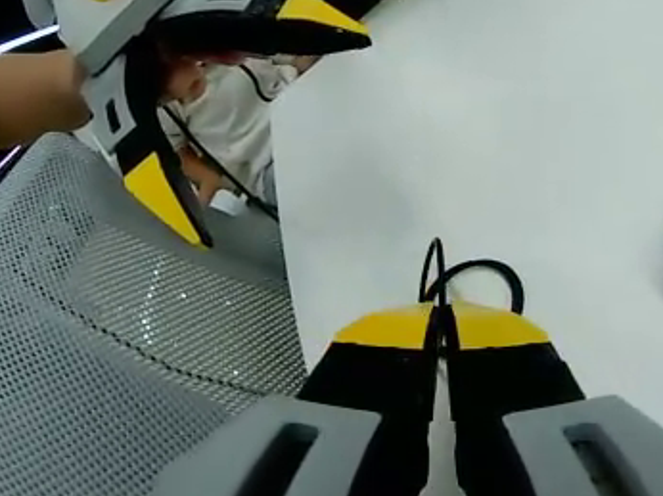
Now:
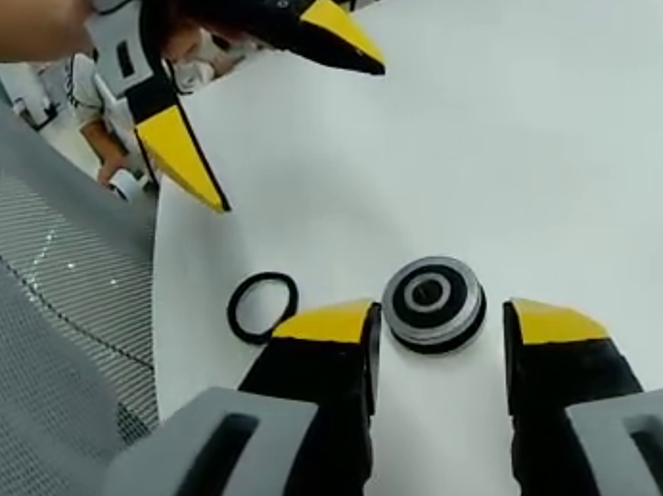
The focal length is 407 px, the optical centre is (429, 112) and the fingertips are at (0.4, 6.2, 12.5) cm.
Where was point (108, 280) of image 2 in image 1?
[223, 303]
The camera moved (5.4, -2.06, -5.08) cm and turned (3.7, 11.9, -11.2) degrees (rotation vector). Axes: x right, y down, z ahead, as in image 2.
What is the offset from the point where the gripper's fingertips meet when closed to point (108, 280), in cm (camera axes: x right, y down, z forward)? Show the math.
Match in image 1: (223, 303)
Lens distortion: too large to triangulate
Depth by eye ≈ 19.9 cm
Right of the camera ≈ -22.4 cm
Down from the camera ≈ 11.8 cm
Offset = (right, down, depth) − fingertips = (-22.4, 11.8, 19.9) − (0.4, 6.2, 12.5) = (-22.8, 5.6, 7.4) cm
Between the fingers? no
